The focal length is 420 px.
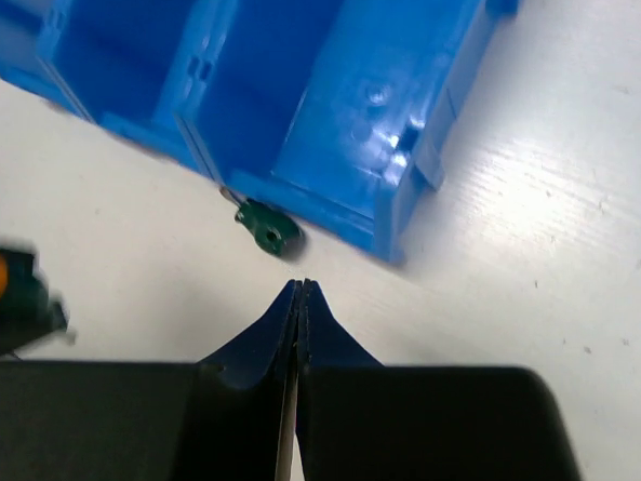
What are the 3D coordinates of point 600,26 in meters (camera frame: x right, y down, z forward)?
(0.187, -0.143, 0.280)

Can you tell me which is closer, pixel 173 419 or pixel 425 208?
pixel 173 419

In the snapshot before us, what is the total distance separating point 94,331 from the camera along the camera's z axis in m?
0.444

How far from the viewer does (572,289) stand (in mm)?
280

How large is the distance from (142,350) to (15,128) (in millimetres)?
326

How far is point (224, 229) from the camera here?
15.23 inches

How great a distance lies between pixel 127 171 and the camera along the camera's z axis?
436 mm

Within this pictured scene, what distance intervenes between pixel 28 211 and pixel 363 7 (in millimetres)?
436

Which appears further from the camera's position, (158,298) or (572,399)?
(158,298)

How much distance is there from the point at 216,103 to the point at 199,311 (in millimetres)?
199

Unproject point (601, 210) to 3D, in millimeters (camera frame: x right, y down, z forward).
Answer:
(185, -20, 275)

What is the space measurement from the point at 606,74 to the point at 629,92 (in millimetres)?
19

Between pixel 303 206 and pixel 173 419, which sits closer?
pixel 173 419

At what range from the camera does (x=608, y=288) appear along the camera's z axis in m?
0.272

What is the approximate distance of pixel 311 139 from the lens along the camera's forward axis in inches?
13.96

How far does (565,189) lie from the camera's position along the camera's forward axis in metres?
0.284

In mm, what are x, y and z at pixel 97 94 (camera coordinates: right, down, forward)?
(-195, -128, 368)

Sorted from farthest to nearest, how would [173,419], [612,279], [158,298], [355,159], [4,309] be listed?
[158,298], [355,159], [612,279], [4,309], [173,419]

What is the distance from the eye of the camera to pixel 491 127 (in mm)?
304

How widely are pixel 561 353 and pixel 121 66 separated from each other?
1.385ft

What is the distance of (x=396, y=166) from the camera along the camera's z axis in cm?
21.6

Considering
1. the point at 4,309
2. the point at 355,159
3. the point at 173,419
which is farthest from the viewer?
the point at 355,159

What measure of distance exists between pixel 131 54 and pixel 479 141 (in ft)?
1.018
